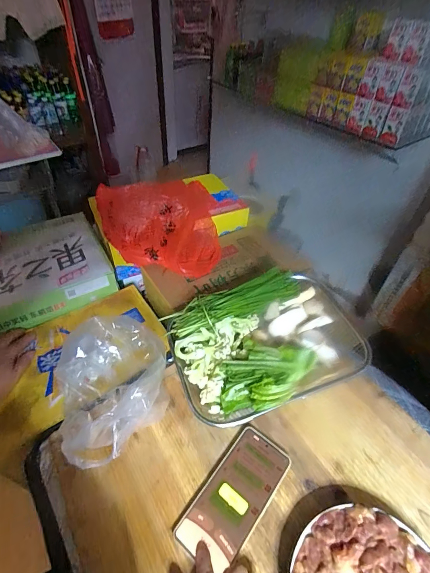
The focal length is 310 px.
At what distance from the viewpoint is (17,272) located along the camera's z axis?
2.100ft

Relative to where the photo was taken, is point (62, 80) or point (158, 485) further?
point (62, 80)

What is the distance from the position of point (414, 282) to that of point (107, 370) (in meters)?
1.30

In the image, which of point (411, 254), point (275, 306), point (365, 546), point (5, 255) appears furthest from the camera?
point (411, 254)

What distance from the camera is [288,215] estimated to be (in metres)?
1.83

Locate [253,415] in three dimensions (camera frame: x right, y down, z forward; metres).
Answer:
(0.053, 0.176, 0.426)

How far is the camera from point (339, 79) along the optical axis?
1112 mm

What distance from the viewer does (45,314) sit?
0.63 m

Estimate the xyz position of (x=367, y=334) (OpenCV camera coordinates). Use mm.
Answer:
(798, 249, 1640)

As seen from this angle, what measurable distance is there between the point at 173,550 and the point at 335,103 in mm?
1333

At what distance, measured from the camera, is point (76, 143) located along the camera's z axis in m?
1.99

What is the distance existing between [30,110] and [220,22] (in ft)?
3.49

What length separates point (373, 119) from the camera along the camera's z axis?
107.7cm

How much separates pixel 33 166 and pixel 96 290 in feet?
4.05

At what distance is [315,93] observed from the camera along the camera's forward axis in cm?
116.5

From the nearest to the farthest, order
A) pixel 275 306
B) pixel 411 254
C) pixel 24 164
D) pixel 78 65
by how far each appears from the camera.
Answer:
pixel 275 306 < pixel 411 254 < pixel 24 164 < pixel 78 65

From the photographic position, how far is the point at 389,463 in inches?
16.88

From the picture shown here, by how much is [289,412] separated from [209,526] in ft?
0.61

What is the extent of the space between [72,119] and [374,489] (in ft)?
7.17

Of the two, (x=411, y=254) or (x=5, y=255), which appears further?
(x=411, y=254)

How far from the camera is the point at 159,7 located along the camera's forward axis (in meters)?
1.71

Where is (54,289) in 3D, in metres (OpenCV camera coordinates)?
(-0.315, 0.007, 0.615)

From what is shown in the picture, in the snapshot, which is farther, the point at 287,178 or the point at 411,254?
the point at 287,178
